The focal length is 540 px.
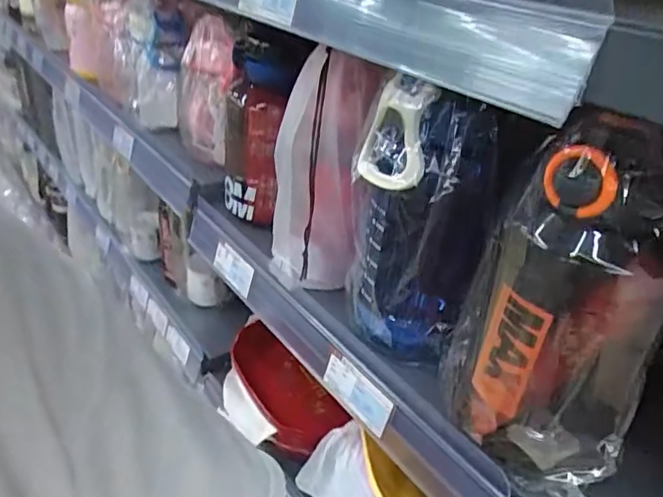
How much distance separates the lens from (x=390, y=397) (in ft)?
1.338

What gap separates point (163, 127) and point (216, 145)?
0.138 metres

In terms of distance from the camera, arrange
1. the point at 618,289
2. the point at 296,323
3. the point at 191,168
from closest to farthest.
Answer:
1. the point at 618,289
2. the point at 296,323
3. the point at 191,168

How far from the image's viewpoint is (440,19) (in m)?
0.311

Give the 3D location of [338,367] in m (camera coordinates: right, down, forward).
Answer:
(0.006, 0.100, 0.451)

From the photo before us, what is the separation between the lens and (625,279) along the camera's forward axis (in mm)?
267

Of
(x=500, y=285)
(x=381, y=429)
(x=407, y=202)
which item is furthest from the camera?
(x=381, y=429)

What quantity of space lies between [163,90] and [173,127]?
5.0 cm

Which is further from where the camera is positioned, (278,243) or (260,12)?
(278,243)

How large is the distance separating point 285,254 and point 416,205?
189mm

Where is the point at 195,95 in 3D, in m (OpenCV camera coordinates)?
(-0.165, -0.185, 0.649)

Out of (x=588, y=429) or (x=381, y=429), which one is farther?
(x=381, y=429)

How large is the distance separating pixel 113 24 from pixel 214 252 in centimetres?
39.6

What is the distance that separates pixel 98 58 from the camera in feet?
2.695

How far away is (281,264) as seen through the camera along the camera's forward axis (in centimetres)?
51.1

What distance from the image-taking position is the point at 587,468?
12.85 inches

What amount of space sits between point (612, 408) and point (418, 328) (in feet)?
0.473

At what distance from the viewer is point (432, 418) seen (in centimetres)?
37.8

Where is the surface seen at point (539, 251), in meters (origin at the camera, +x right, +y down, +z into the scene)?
(0.112, 0.002, 0.289)

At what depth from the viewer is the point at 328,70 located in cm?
40.3

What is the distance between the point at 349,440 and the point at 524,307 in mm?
301

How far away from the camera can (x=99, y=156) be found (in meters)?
1.003

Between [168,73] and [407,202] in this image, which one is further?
[168,73]
